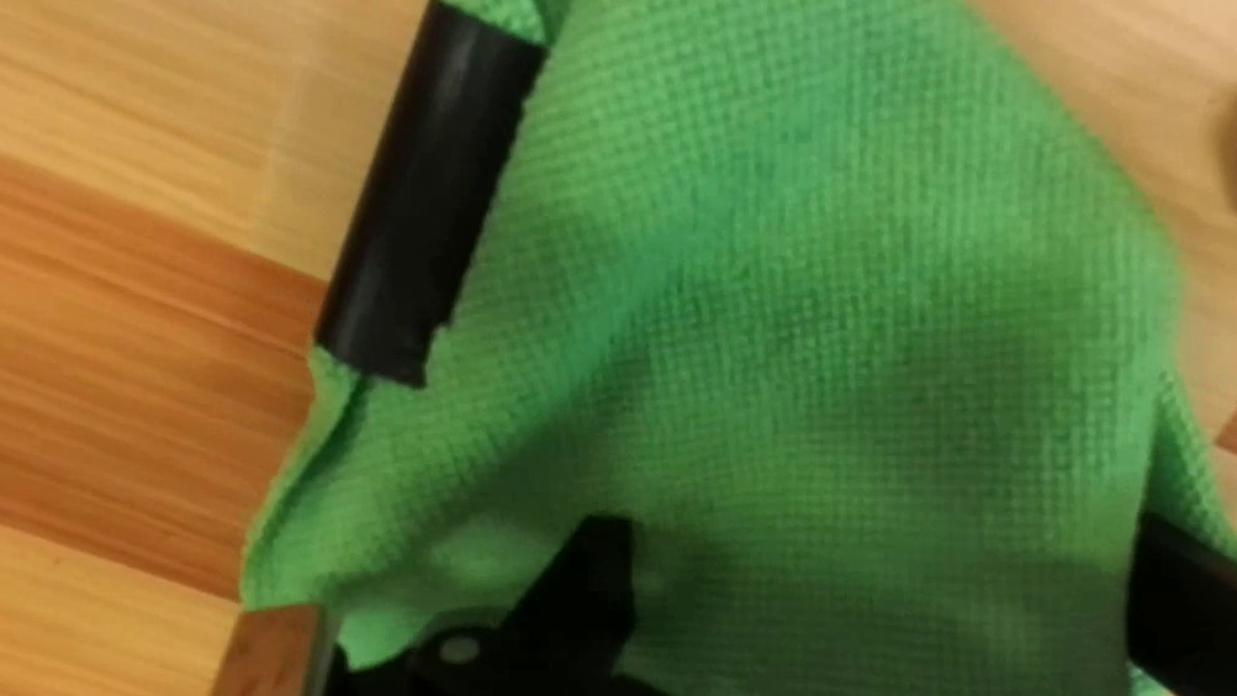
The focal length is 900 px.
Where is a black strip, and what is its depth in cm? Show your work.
Position in the image: (474, 67)
Endpoints: (368, 174), (484, 216)
Apparent size = sqrt((484 - 368)^2 + (216 - 174)^2) = 123 px
Actual size ≈ 1.6 cm
Distance from the camera = focal length * actual size / apparent size = 900 * 1.6 / 123 = 11.7 cm
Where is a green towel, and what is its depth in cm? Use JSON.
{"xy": [802, 351], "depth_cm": 13.8}
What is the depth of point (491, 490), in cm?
14.1
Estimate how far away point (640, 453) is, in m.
0.144
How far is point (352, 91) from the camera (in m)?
0.138
